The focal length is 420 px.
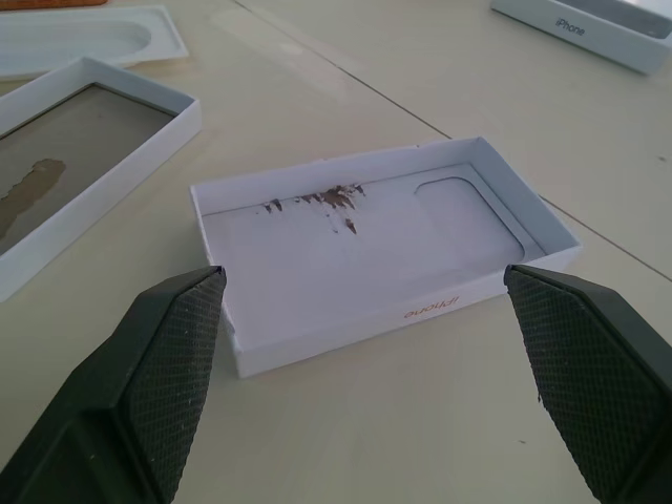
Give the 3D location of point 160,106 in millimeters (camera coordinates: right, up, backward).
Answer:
(-115, 98, -279)

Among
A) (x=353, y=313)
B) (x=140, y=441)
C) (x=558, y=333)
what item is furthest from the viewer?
(x=353, y=313)

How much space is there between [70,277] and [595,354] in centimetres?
21.9

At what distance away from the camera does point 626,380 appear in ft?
0.203

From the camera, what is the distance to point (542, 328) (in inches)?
3.36

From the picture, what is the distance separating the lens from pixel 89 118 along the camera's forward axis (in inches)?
10.54

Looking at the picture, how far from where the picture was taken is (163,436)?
0.065 metres

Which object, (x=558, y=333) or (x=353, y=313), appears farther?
(x=353, y=313)

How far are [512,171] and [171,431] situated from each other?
248 millimetres

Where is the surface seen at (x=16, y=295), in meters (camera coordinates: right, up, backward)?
(-0.147, -0.021, -0.191)

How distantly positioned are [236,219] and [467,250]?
13.3 cm

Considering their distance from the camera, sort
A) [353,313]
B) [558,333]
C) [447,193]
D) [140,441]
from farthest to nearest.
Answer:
[447,193] → [353,313] → [558,333] → [140,441]

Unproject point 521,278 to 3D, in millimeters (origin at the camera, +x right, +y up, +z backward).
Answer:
(44, -6, -95)

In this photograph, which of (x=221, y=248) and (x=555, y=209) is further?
(x=555, y=209)

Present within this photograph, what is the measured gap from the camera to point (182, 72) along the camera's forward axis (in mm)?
326

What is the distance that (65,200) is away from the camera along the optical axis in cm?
22.2

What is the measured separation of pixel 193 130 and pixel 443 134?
0.608 ft

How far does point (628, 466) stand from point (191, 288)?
0.079m

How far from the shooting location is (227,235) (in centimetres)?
22.2

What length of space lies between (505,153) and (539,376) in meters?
0.268

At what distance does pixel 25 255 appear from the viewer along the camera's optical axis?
0.184m

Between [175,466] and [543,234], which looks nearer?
[175,466]

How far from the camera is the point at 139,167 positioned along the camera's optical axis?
9.16 inches
